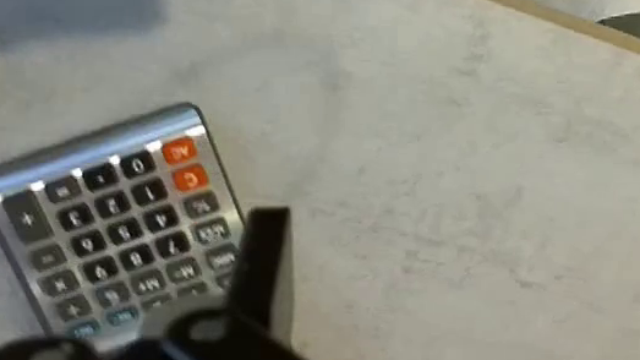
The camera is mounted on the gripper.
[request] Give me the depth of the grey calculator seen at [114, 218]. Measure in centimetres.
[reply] About 40.3 centimetres from the camera.
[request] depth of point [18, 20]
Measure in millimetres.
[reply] Roughly 372 millimetres from the viewpoint.
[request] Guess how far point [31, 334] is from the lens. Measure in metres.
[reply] 0.438 metres.
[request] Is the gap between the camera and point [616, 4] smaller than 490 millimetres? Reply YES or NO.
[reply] NO
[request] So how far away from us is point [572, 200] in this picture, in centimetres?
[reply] 44.5 centimetres from the camera.
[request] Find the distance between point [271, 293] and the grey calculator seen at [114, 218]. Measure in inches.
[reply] Around 11.2 inches.
